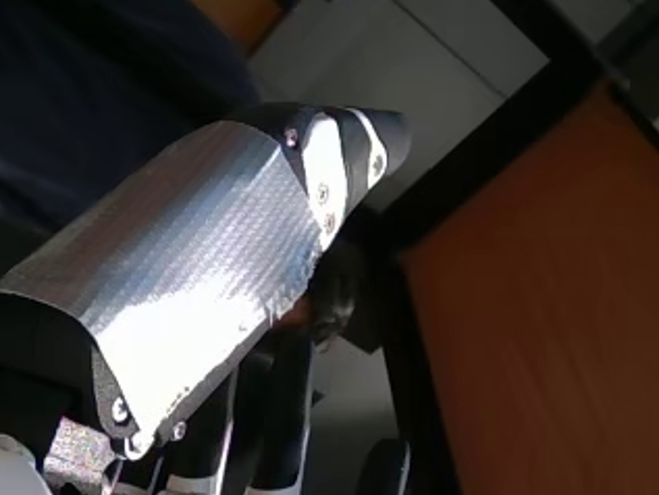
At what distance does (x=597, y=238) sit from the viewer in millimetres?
712

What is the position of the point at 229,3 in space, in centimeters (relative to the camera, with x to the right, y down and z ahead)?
(-27.2, -65.2, 222.2)

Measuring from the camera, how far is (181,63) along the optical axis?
0.805 metres

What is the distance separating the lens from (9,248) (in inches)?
101.22

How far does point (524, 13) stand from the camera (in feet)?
2.602

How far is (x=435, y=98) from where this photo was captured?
235.5 centimetres

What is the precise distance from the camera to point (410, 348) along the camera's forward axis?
0.799 metres

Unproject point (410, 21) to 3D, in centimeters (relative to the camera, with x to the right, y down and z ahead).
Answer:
(20.5, -58.8, 222.6)

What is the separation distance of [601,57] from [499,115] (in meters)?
0.107

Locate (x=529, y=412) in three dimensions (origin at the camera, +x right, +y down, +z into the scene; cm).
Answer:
(15.7, 13.2, 66.1)

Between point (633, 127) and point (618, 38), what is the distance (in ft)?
5.267

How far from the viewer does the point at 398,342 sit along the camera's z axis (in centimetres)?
80.4

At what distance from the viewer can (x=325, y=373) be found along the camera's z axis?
262.4 cm

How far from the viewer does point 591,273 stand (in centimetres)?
69.5

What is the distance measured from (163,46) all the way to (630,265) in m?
0.466
